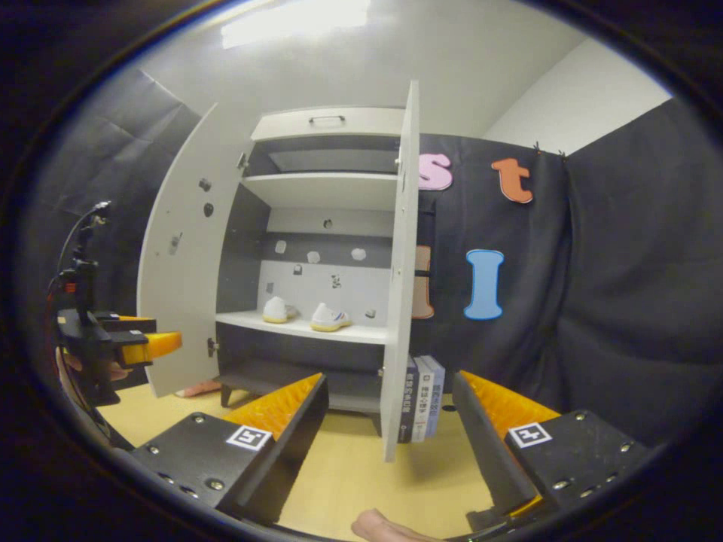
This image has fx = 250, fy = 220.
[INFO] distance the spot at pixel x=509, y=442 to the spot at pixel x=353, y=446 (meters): 0.56
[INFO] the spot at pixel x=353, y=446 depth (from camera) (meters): 0.43
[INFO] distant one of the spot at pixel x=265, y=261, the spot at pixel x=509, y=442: spot at pixel x=265, y=261
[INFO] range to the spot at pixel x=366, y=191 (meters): 0.68
